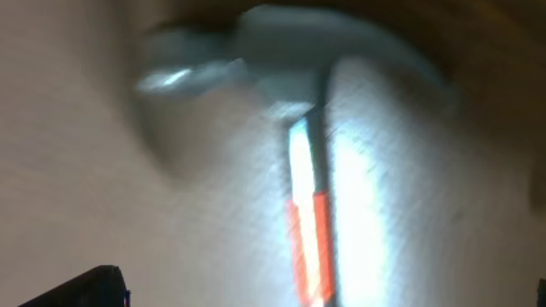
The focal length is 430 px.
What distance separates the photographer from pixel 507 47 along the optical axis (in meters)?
0.088

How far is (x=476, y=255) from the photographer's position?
0.375 feet

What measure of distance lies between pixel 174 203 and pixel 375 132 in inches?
2.37

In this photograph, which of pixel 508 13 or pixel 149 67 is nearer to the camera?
pixel 508 13

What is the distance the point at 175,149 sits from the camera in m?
0.117

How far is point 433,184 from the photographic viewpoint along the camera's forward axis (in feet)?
0.351

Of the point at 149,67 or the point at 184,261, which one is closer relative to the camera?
the point at 149,67

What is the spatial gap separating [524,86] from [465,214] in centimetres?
3.7

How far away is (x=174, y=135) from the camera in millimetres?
115

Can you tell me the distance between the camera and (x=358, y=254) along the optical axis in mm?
121

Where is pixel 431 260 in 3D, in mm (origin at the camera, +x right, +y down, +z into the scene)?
(46, 31, 118)

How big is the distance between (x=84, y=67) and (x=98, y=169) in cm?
2.9

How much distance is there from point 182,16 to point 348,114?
45 millimetres

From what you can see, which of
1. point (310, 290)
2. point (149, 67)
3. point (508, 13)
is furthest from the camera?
point (310, 290)

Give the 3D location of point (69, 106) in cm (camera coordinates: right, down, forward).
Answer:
(-5.2, -1.2, 11.7)

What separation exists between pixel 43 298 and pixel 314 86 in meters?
0.068

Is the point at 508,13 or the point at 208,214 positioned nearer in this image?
the point at 508,13

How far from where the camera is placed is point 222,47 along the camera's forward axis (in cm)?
10.1

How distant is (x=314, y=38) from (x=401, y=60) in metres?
0.021

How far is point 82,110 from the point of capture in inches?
4.59

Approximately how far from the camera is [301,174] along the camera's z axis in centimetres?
11.3

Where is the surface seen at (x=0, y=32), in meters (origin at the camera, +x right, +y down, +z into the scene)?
(-0.065, -0.029, 0.111)

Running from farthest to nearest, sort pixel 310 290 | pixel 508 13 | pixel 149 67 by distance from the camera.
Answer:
pixel 310 290 > pixel 149 67 > pixel 508 13
